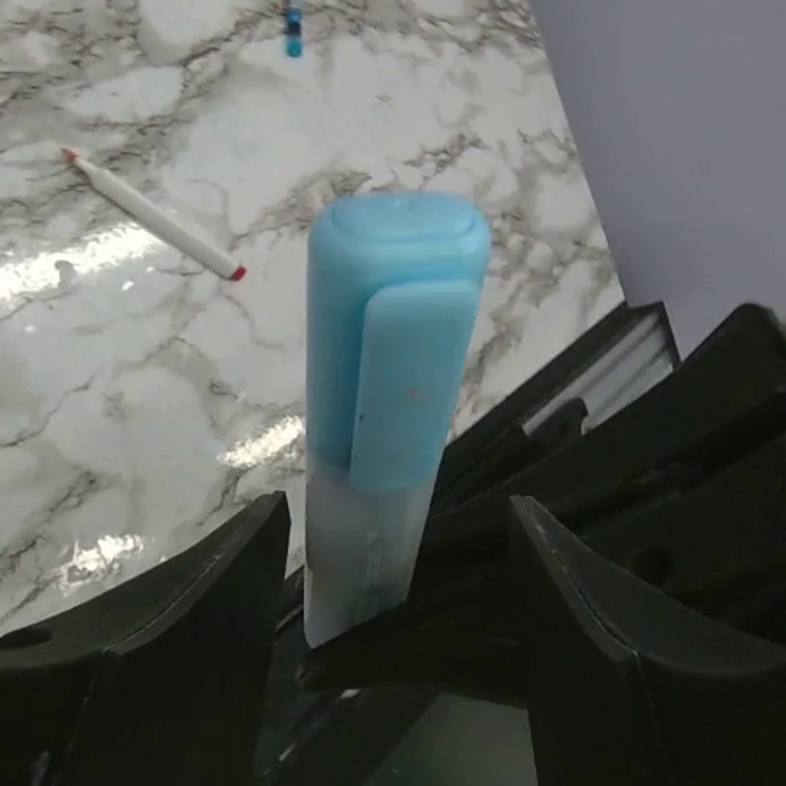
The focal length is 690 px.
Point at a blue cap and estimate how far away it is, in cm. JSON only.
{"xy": [397, 257], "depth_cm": 8.5}
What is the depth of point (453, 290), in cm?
8.9
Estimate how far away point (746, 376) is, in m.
0.143
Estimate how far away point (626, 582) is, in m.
0.094
